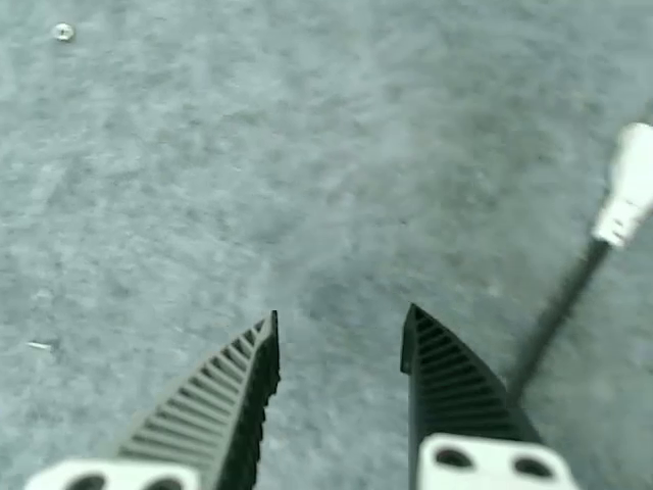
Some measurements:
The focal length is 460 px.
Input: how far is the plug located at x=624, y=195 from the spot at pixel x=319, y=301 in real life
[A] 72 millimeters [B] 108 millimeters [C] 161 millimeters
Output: B
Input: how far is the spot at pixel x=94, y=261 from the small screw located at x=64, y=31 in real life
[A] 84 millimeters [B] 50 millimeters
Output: A
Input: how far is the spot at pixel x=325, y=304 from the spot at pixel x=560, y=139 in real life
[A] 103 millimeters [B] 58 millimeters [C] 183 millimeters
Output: A
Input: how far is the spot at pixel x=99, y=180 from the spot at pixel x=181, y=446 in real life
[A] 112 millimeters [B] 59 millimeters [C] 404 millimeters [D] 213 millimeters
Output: A
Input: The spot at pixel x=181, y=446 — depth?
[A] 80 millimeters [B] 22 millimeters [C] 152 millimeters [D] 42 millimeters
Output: A
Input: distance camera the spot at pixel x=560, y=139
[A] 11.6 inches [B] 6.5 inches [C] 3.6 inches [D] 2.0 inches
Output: B
